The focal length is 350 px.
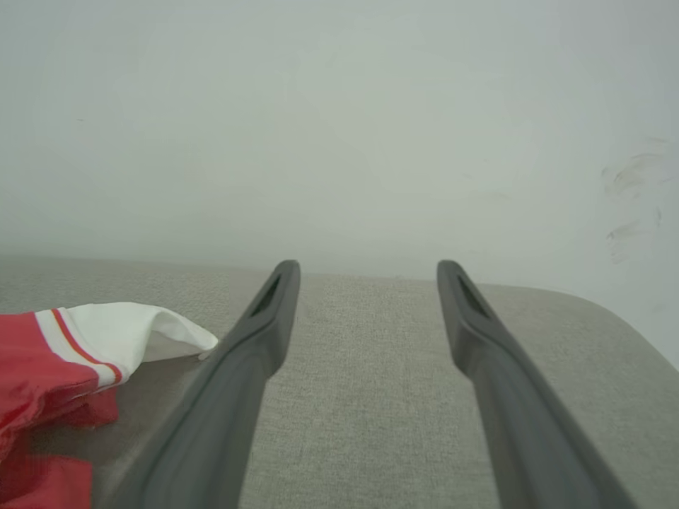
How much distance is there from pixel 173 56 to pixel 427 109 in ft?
1.209

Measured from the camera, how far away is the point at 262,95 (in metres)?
0.501

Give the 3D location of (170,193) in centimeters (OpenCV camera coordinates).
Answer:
(-27.8, -10.2, 58.5)

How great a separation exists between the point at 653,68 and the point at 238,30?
22.22 inches

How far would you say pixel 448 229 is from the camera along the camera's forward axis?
552 millimetres

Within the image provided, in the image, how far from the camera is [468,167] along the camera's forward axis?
0.506 meters

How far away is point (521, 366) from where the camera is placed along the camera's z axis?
2.70 inches

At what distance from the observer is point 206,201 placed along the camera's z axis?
0.582 m

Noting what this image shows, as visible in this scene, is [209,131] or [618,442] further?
[209,131]

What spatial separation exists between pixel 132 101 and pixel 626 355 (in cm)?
70.9

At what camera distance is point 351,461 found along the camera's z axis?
0.687 ft

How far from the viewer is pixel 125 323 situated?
23.6cm

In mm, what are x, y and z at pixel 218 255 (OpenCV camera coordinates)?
(-212, 1, 623)

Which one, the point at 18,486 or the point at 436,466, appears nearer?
the point at 18,486

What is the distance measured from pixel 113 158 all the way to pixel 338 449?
0.580 m

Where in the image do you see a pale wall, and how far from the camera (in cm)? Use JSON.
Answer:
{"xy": [365, 106], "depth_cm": 49.0}

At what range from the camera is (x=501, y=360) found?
2.80 inches

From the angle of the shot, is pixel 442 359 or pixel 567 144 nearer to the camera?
pixel 442 359
